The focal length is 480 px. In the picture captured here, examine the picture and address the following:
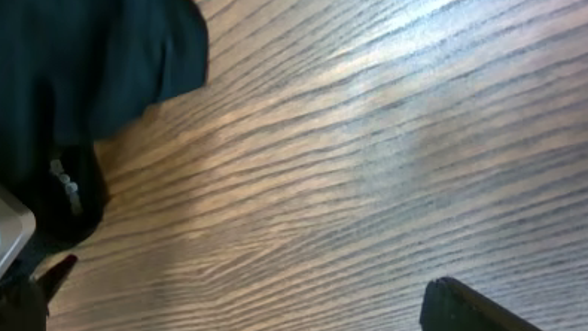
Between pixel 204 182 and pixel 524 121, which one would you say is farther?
pixel 204 182

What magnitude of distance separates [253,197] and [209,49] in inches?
3.10

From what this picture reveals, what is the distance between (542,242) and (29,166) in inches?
9.56

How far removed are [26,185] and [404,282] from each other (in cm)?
20.1

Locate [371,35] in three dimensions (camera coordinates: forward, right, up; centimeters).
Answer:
(20.8, 3.3, 5.6)

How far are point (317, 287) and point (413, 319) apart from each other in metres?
0.05

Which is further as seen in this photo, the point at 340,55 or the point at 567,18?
the point at 340,55

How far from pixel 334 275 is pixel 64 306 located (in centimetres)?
20.7

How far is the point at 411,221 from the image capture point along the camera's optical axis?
0.22 meters

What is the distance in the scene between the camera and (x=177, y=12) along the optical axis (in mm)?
230

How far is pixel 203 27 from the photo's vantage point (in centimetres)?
23.6

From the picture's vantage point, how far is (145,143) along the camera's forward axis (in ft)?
0.89

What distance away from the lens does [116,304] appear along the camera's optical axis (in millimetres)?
311

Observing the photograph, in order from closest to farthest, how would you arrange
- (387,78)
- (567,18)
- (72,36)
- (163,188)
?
(567,18), (387,78), (72,36), (163,188)

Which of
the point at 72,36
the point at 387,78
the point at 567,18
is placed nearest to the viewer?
the point at 567,18

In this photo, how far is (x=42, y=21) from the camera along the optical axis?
9.09 inches

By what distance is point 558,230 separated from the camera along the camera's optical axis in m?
0.20

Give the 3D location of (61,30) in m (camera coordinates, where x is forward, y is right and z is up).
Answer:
(0.231, -0.119, 0.069)

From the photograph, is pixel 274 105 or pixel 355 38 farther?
pixel 274 105

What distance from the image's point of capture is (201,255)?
0.895 feet

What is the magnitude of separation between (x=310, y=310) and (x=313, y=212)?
5.3 cm

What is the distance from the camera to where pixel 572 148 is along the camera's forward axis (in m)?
0.19

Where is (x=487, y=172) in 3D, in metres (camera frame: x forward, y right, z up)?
(0.205, 0.077, -0.002)
